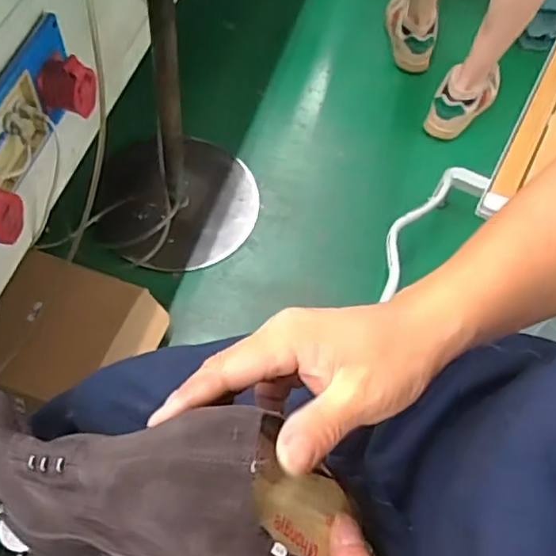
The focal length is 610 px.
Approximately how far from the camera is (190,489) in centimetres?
25.9

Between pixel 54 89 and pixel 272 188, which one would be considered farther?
pixel 272 188

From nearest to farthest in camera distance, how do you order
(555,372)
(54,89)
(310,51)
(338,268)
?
(555,372) → (54,89) → (338,268) → (310,51)

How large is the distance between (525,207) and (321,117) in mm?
1168

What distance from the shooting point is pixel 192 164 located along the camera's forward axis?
52.78 inches

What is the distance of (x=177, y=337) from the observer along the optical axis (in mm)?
1126

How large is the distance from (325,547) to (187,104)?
1.65m

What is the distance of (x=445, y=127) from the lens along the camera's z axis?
138.1 centimetres

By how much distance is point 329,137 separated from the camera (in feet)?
4.72

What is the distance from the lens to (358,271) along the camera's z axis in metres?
1.27

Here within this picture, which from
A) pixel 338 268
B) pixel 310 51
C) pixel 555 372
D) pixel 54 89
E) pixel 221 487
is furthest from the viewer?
pixel 310 51

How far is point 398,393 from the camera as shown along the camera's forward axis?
12.26 inches

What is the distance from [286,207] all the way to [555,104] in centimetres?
57.5

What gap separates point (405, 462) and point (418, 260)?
2.835ft

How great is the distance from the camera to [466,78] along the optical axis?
1.31m

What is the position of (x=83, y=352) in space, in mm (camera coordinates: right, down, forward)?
(-359, 137, 1087)

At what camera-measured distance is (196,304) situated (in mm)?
1164

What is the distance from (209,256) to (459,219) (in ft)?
1.69

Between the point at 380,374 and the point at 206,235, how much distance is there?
3.256 feet

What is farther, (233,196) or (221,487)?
(233,196)

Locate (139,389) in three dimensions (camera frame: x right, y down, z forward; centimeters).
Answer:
(-12.2, 9.8, 52.1)

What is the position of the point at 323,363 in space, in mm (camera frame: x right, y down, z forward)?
(22, 44, 307)
